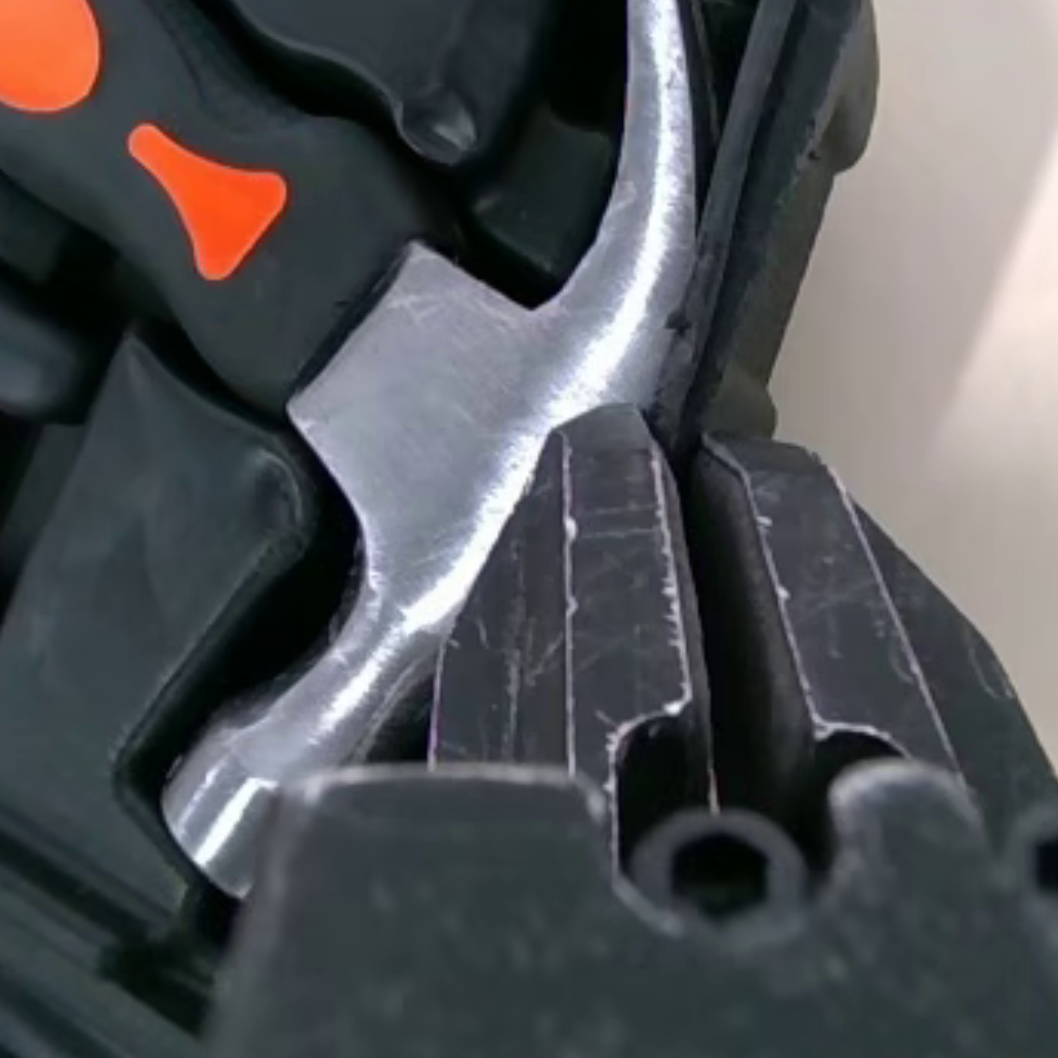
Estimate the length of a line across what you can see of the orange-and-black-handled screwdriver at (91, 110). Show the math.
True size ≈ 2.9 cm
Edges: (26, 187), (185, 0)
Apparent size = √((185 − 26)² + (187 − 0)²) = 245 px
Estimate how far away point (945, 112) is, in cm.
14.6
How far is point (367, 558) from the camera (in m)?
0.11
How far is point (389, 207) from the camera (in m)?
0.12
